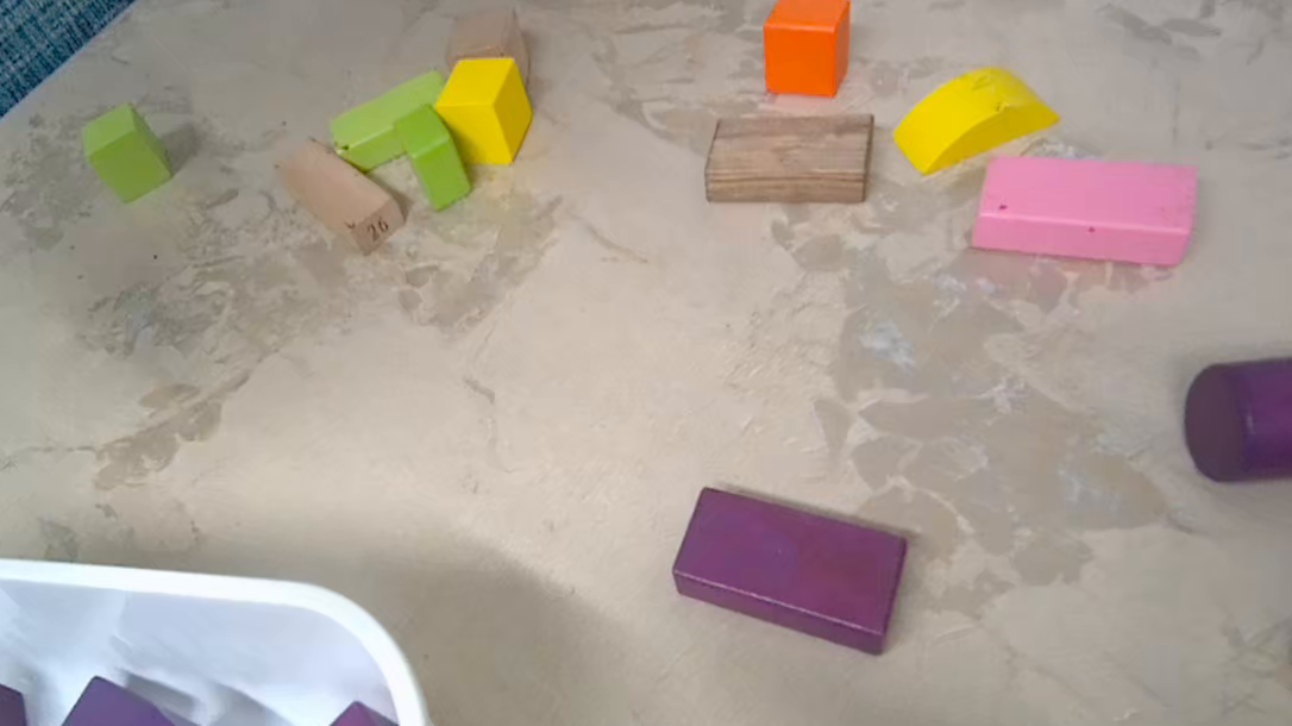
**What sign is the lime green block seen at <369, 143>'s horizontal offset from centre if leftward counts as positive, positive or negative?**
positive

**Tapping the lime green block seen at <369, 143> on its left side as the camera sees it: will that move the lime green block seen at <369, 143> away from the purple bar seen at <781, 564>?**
no

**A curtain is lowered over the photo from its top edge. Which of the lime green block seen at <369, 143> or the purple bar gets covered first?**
the lime green block

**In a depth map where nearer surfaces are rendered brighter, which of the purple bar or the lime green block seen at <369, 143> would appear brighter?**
the purple bar

